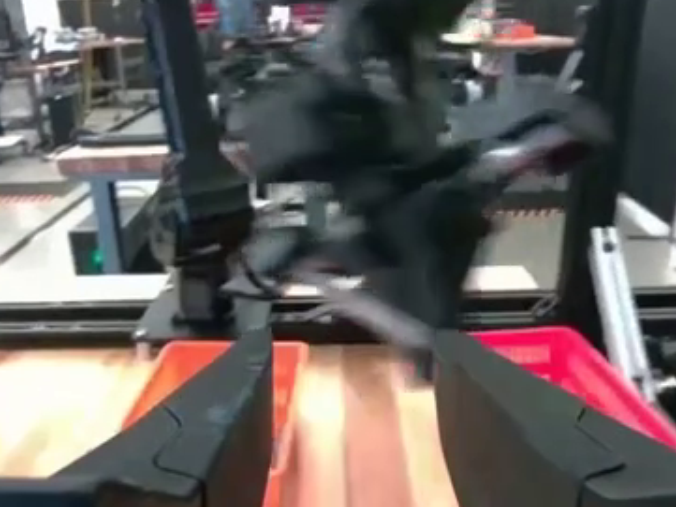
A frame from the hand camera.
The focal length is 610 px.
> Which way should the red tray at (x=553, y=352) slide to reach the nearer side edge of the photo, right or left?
Right.
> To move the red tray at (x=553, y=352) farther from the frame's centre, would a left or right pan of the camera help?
Left.
